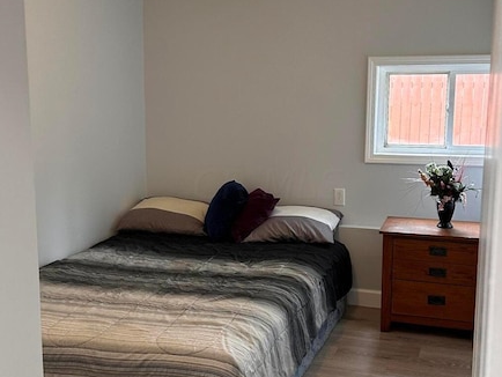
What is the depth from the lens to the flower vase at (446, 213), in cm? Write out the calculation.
Edge pixels: (447, 198), (447, 229)
True span parallel to the image plane ≈ 18.7 cm
Span in pixels = 229 - 198 = 31 px
Focal length ≈ 580 px
Depth = focal length · true span / span in pixels = 580 · 18.7 / 31 = 349.9 cm
